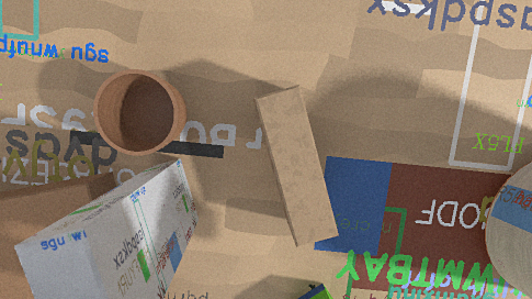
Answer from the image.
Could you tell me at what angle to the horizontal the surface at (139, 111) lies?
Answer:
0°
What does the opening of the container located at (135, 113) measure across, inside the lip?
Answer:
30mm
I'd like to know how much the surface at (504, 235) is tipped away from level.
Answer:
90°
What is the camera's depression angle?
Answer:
84°
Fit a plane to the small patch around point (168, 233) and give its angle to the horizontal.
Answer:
90°
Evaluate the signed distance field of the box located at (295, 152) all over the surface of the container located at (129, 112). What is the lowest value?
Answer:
30mm
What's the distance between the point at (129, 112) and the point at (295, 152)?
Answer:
82mm
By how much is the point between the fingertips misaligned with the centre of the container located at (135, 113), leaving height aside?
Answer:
87mm
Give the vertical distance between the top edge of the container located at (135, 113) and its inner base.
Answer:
28mm
